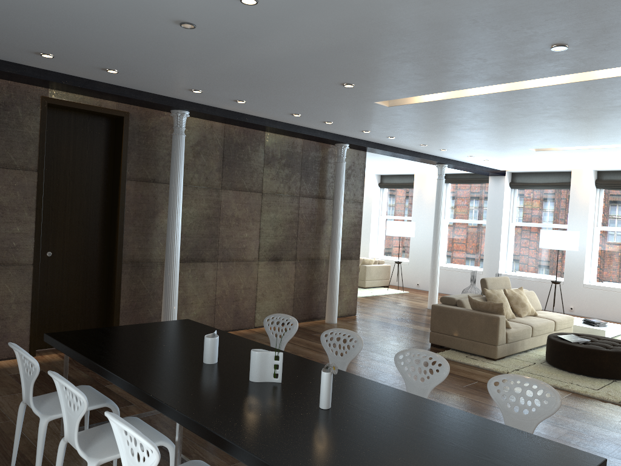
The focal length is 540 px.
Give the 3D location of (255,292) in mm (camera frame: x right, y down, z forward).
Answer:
(-809, 880, 7926)

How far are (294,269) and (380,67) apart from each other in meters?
4.43

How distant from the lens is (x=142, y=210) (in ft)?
21.7

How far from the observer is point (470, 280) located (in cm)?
1191

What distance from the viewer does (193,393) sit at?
9.26 ft

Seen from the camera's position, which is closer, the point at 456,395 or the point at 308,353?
the point at 456,395

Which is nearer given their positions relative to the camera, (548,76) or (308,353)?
(548,76)

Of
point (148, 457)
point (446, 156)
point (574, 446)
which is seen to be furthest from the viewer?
point (446, 156)

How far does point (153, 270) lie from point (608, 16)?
17.9 ft

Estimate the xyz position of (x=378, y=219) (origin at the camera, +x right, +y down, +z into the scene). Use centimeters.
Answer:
(193, -39, 1522)

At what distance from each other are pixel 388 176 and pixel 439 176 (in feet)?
14.1

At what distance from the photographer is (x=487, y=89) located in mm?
5254

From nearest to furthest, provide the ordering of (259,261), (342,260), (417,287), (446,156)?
(259,261), (342,260), (446,156), (417,287)

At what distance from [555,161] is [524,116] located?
4.24 m

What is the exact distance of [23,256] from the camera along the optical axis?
18.7ft

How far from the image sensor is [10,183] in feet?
18.3

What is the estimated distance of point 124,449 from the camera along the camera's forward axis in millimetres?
2310

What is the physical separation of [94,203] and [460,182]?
30.7ft

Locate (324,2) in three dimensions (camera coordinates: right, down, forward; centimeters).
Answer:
(9, -140, 326)

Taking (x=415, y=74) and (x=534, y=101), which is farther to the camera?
(x=534, y=101)

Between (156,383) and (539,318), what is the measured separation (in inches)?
263

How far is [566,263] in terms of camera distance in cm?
1122

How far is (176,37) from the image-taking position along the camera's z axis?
161 inches
